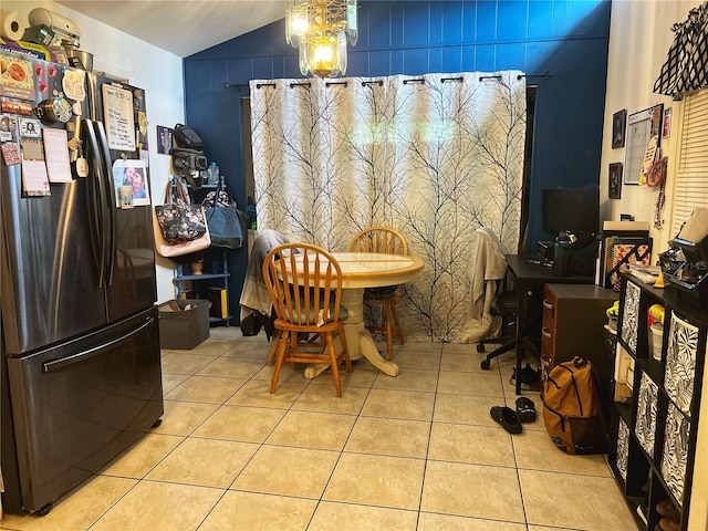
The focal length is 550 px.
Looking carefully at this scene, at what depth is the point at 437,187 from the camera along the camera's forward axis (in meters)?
4.16

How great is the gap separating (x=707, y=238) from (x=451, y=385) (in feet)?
6.46

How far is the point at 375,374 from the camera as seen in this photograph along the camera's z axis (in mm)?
3621

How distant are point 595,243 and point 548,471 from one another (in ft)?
4.60

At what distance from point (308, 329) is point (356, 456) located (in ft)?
2.94

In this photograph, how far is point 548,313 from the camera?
3004 millimetres

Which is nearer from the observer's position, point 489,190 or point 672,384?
point 672,384

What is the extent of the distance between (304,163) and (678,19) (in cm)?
262

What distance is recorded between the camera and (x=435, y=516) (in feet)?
6.93

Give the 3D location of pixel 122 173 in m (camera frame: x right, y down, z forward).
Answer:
(-1.03, -0.41, 2.46)

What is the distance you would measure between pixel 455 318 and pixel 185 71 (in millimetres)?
3005

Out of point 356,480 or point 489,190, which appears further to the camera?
point 489,190

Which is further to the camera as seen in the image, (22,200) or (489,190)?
(489,190)

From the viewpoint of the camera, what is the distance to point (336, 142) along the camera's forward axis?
4.26 metres

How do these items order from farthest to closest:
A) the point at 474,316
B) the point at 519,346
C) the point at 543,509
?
the point at 474,316
the point at 519,346
the point at 543,509

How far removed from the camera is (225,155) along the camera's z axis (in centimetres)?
463

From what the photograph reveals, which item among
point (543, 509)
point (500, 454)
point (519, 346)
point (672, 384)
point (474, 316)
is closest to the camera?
point (672, 384)

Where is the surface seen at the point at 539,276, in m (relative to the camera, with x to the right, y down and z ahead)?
(1.07, 0.06, 3.19)

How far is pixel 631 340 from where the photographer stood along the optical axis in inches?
84.2

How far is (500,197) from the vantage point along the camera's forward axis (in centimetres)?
408

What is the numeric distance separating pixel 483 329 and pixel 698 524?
2.76m

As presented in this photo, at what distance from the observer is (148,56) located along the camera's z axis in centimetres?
411

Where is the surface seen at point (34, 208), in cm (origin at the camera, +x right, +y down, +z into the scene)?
(-115, -21, 200)
